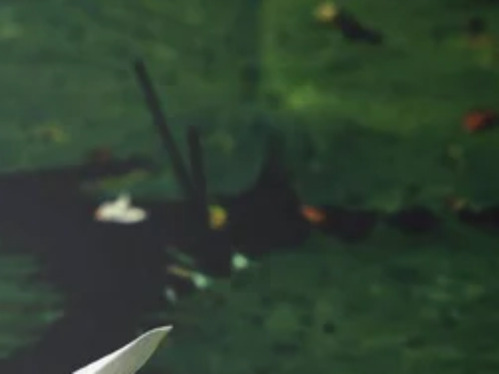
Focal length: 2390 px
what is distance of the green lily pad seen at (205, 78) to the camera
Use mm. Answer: The camera is 672 mm from the green lily pad seen at (205, 78).
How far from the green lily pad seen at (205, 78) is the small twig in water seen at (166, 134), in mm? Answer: Looks like 65 mm.
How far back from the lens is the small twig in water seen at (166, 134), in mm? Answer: Looks like 612 mm.
